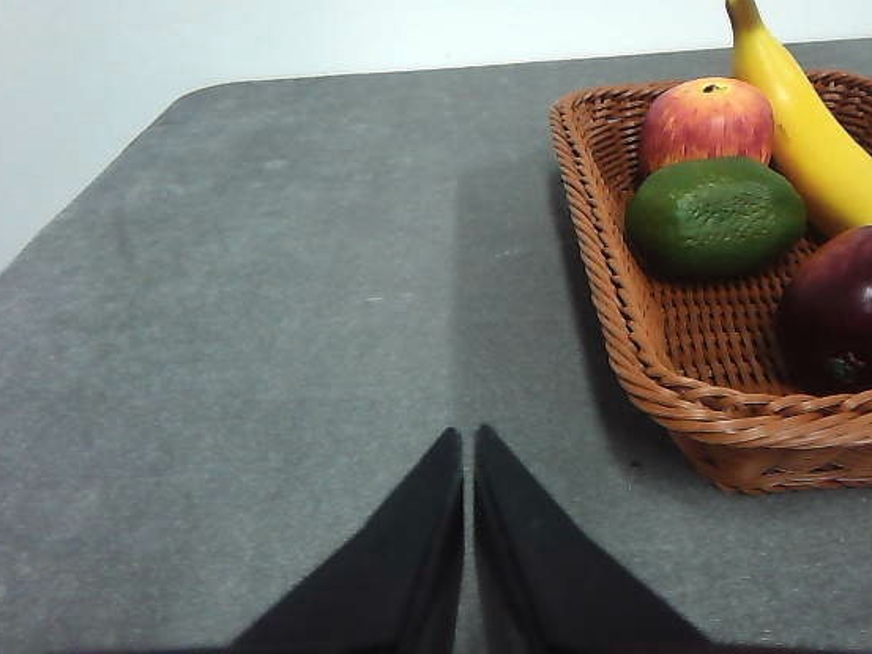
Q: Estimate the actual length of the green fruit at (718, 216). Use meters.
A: It comes to about 0.080 m.
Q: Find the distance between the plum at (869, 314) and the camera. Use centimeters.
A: 24.4 cm.
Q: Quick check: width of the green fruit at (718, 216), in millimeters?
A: I'd say 56 mm.
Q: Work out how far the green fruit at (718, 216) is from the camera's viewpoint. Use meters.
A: Around 0.317 m.
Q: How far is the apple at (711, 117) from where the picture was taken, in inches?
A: Looks like 14.3 in.
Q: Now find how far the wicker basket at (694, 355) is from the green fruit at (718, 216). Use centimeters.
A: About 6.3 cm.
